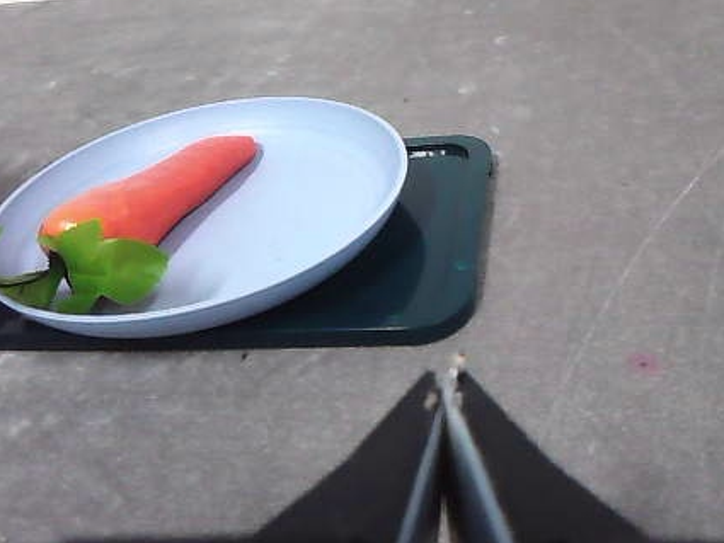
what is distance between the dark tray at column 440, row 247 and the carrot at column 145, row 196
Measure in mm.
138 millimetres
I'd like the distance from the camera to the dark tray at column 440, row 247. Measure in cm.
35 centimetres
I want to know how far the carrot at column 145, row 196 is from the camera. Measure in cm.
37 centimetres
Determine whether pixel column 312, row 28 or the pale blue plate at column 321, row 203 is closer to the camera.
the pale blue plate at column 321, row 203
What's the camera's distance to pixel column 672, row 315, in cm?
29 centimetres
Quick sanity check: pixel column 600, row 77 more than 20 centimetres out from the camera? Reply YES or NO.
YES
